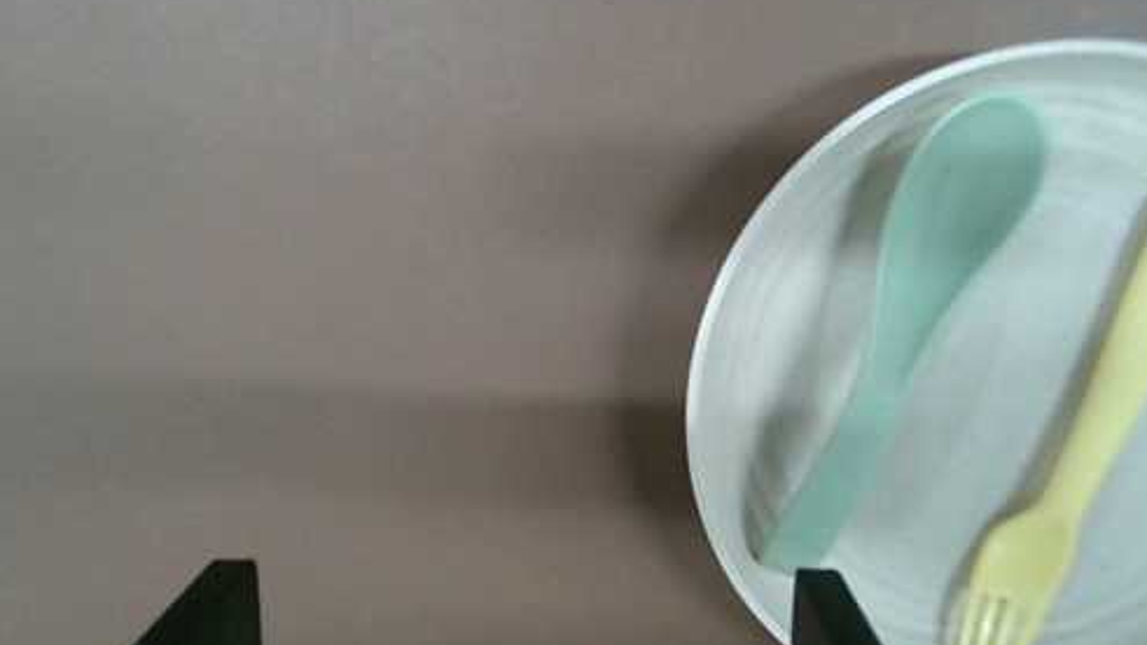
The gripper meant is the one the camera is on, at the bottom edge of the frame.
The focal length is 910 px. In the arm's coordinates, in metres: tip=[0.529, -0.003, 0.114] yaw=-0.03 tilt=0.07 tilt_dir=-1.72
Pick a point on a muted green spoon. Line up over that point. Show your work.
Muted green spoon: pixel (968, 183)
Spot straight below the gripper: (554, 418)
Gap right in the image ≈ 0.116 m
Gap up in the image ≈ 0.071 m
Image right, in the arm's axes = (cos(yaw), sin(yaw)) = (cos(-0.03), sin(-0.03)) = (1.000, -0.030)
Image up, in the arm's axes = (-sin(yaw), cos(yaw)) = (0.030, 1.000)
Move = gap right × image right + gap up × image up = 0.116 × (1.000, -0.030) + 0.071 × (0.030, 1.000) = (0.118, 0.068) m
New position = tip + move = (0.529, -0.003) + (0.118, 0.068) = (0.647, 0.065) m
Distance to move = √(0.118² + 0.068²) = 0.136 m
Lined up to begin with (within 0.02 m)? 0.136 ≥ 0.02, so no
